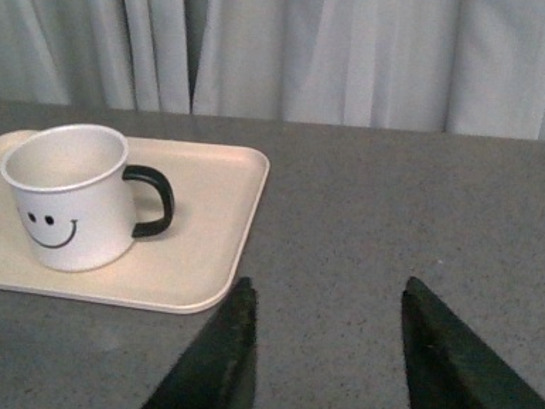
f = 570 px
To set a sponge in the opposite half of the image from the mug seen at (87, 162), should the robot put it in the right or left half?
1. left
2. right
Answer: 2.
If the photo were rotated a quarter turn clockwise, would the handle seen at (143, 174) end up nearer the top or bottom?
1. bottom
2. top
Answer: 2.
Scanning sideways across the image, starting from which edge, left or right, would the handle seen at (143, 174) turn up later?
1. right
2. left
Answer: 1.
